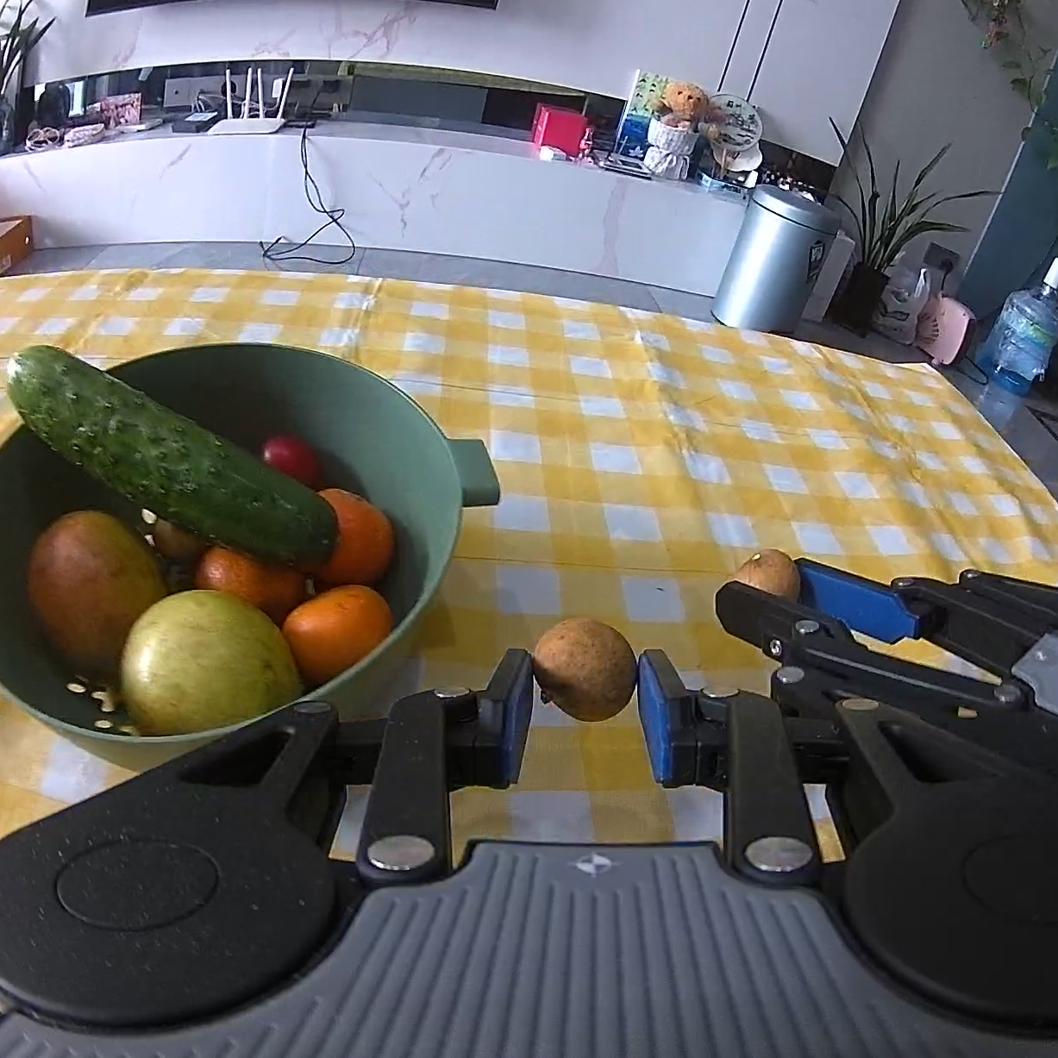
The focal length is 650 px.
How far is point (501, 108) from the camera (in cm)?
160.3
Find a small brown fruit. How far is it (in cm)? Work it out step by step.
Location: (585, 668)
Opposite edges: (563, 711), (607, 624)
Apparent span = sqrt((607 - 563)^2 + (711 - 624)^2) = 97 px
True span: about 2.3 cm
Depth = focal length * true span / apparent span = 650 * 2.3 / 97 = 15.4 cm
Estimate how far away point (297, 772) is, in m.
0.074
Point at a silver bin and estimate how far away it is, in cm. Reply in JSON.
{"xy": [775, 257], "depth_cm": 153.0}
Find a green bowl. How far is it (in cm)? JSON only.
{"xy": [426, 455], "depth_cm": 24.8}
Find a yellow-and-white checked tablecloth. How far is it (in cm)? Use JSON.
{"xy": [762, 455], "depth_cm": 44.9}
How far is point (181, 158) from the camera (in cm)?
122.8
